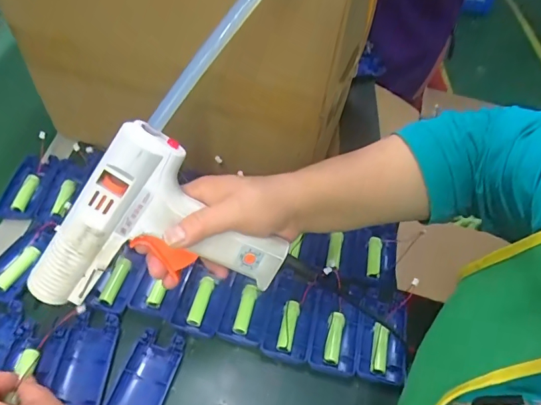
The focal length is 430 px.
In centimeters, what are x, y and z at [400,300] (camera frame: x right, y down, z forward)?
(13.3, 10.1, 44.1)

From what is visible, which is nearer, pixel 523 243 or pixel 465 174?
pixel 523 243

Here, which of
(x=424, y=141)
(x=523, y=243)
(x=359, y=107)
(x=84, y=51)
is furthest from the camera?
(x=359, y=107)

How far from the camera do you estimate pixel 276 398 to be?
39.0 cm

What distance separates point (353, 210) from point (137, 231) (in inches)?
7.30

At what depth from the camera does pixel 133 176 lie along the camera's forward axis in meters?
0.32

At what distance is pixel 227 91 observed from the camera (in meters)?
0.43

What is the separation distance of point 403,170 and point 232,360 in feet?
0.78

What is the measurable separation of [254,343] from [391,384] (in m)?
0.13

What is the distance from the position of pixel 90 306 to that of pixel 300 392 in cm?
21.4

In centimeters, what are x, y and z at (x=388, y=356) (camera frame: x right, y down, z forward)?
(11.5, 15.1, 42.0)

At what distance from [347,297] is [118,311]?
229mm

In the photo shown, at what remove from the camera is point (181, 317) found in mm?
417

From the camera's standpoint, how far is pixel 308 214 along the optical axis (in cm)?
36.4

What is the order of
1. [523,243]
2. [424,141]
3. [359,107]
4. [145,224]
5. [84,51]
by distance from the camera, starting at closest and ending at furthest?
[523,243] → [145,224] → [424,141] → [84,51] → [359,107]

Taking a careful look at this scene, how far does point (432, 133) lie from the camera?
1.248ft

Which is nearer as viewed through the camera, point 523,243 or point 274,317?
point 523,243

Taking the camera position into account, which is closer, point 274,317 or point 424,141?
point 424,141

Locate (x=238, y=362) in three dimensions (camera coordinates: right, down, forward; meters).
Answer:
(-0.031, 0.152, 0.407)

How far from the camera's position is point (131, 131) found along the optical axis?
315 mm

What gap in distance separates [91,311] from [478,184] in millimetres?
371

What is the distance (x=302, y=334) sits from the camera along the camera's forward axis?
419 mm

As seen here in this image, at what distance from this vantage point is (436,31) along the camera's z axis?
2.759ft
